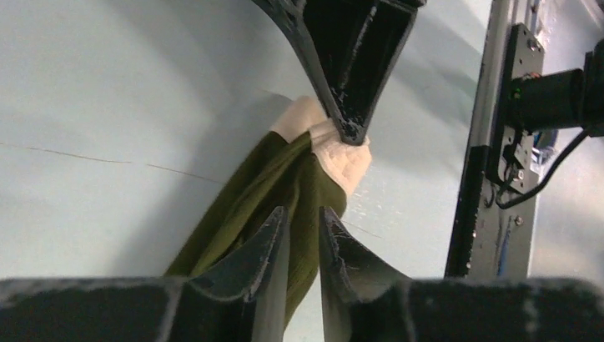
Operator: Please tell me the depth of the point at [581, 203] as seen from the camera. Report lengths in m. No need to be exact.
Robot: Roughly 0.54 m
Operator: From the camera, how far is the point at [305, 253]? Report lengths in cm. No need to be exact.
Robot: Roughly 23 cm
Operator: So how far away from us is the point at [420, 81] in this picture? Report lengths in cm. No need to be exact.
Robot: Roughly 33 cm
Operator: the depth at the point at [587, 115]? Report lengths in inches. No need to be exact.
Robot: Roughly 13 in
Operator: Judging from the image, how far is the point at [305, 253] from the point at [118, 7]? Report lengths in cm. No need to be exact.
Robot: Roughly 18 cm
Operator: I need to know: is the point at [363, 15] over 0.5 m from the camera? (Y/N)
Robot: N
